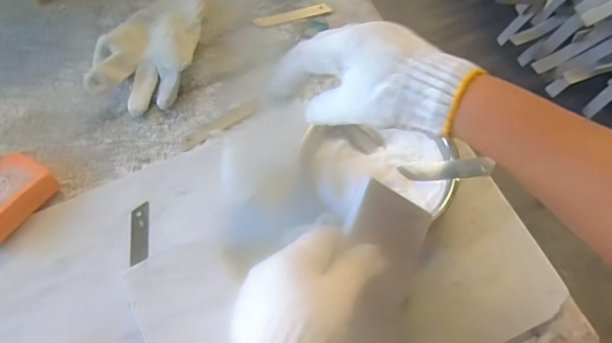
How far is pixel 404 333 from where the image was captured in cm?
38.8

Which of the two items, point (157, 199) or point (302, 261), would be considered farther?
point (157, 199)

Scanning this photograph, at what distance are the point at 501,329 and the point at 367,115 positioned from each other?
24.5cm

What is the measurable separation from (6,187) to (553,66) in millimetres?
1456

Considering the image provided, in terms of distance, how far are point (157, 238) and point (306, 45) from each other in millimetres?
250

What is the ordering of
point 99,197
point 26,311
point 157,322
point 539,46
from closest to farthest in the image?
point 157,322
point 26,311
point 99,197
point 539,46

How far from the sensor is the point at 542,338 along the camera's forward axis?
418 millimetres

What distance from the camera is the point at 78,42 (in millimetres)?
604

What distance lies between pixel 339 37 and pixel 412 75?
0.061 metres

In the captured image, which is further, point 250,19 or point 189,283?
point 250,19

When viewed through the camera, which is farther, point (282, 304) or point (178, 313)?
point (178, 313)

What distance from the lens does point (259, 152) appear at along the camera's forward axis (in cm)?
49.4

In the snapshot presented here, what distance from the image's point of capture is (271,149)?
1.617ft

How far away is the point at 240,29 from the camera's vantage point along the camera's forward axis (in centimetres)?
59.2

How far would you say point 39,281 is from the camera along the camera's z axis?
0.455 metres

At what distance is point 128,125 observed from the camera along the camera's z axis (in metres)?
0.538

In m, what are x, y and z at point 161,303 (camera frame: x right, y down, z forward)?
(-0.115, 0.105, 0.364)

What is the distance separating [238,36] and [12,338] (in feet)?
1.337

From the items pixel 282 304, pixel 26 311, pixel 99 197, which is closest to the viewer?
pixel 282 304

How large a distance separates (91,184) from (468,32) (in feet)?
4.962

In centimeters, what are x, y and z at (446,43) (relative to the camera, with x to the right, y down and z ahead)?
(53.1, -48.2, 173.2)

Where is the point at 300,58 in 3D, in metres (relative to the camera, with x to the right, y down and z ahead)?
(-0.004, -0.086, 0.349)

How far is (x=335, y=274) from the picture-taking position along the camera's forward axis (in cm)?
31.7
